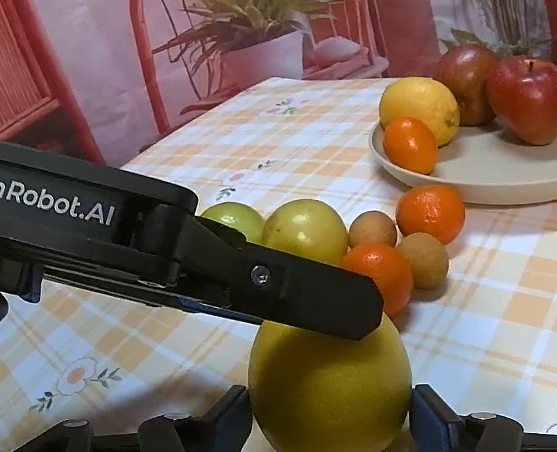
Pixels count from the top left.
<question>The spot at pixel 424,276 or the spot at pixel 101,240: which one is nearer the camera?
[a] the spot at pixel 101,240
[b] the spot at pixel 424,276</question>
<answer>[a]</answer>
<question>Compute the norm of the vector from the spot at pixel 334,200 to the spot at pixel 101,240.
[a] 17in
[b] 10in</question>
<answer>[b]</answer>
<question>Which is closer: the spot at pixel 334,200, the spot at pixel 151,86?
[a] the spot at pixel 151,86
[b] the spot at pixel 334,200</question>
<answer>[b]</answer>
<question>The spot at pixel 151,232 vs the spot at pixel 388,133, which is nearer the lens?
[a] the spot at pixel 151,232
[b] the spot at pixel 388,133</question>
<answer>[a]</answer>
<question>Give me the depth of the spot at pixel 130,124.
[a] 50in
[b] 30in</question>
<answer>[b]</answer>
